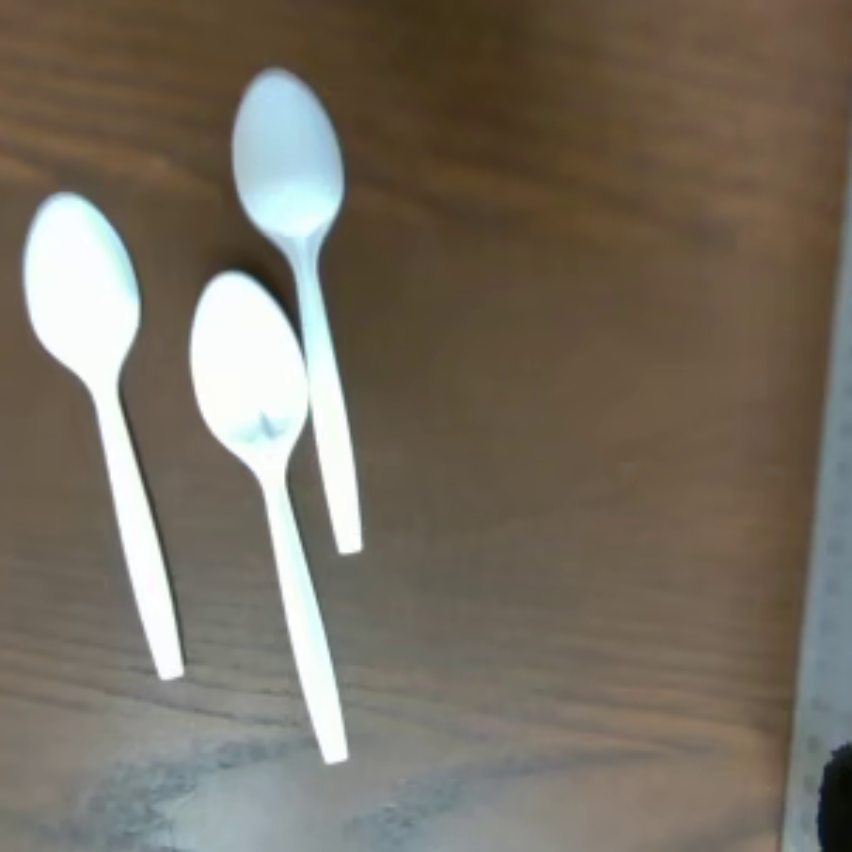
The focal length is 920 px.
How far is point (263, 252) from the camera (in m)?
0.319
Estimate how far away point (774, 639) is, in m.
0.326
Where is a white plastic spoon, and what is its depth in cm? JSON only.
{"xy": [283, 139], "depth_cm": 31.4}
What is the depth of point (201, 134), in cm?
31.9
